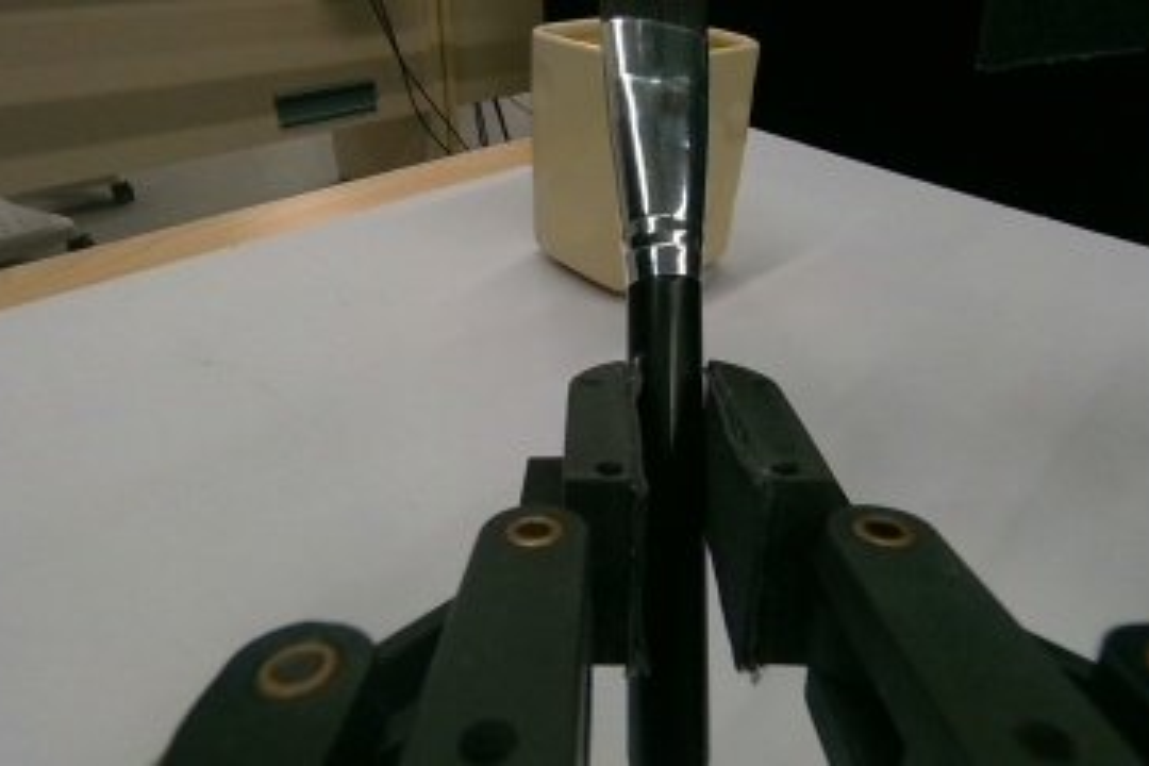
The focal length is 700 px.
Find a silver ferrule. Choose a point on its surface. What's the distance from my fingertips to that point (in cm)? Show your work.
Where the fingertips would meet: at (656, 429), depth ≈ 11.4 cm
Silver ferrule: at (655, 52), depth ≈ 9.8 cm
Ahead = object depth − fingertip depth = 9.8 − 11.4 = -1.6 cm
Right of the fingertips ≈ -0.1 cm
Down from the fingertips ≈ -5.4 cm
Total distance = √(ahead² + right² + down²) = √((-1.6)² + (-0.1)² + (-5.4)²) = 5.6 cm
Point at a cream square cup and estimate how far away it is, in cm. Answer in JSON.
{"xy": [569, 135], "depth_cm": 30.1}
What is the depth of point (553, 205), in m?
0.328
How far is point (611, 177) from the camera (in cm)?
29.7
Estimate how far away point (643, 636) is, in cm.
8.5
